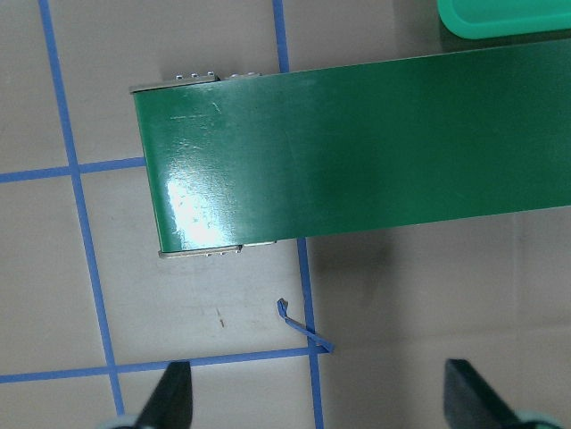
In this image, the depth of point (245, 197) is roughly 0.382 m.
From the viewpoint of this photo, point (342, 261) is 0.467 m away.
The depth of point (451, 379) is 0.138 m.
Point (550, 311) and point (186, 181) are 0.431 m apart.
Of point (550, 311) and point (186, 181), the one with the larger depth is point (550, 311).
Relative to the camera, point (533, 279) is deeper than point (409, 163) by 0.093 m.
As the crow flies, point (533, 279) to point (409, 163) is 0.226 m.
